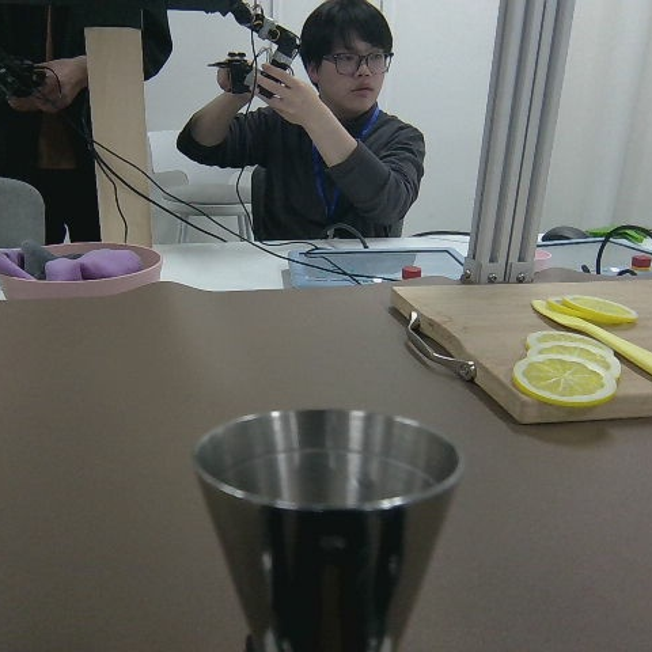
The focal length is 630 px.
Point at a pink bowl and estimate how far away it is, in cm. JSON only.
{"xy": [16, 288], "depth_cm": 69.2}
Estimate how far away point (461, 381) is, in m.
0.441
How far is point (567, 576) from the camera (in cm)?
26.1
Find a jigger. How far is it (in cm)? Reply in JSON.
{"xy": [372, 478], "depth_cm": 20.4}
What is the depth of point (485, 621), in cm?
23.8
